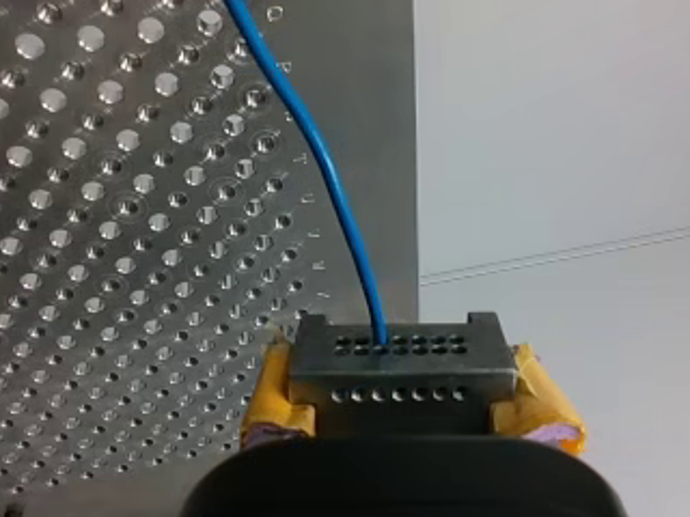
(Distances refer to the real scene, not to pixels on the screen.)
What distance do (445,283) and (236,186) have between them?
1.006 meters

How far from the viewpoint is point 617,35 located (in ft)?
3.205

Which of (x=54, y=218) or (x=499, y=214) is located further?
(x=499, y=214)

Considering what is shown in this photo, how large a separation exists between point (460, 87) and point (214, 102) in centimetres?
79.5

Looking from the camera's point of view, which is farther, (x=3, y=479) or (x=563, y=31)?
(x=563, y=31)

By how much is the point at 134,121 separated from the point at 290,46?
6.5 centimetres

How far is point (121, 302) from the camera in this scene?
30.7cm

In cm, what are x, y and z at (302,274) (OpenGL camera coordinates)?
(-2.0, -0.8, -31.3)

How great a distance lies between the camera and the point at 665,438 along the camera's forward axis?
0.946 meters

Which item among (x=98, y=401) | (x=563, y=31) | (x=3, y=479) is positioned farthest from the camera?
(x=563, y=31)

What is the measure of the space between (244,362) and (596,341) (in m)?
0.904

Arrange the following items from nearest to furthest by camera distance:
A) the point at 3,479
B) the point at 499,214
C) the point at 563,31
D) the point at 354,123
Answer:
the point at 354,123
the point at 3,479
the point at 563,31
the point at 499,214

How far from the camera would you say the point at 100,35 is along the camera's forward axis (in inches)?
9.04

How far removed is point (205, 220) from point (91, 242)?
0.048m

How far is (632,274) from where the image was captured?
121.0cm

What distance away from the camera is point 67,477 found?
0.386 meters

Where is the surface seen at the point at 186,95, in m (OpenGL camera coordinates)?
(-0.058, 0.060, -0.247)

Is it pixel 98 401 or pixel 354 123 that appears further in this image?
pixel 98 401

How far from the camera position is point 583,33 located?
963 mm

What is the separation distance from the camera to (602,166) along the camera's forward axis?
1.141m

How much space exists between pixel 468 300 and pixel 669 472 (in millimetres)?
451

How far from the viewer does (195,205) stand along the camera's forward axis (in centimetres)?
27.9

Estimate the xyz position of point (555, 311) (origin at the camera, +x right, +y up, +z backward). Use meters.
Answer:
(0.385, -0.097, -1.165)
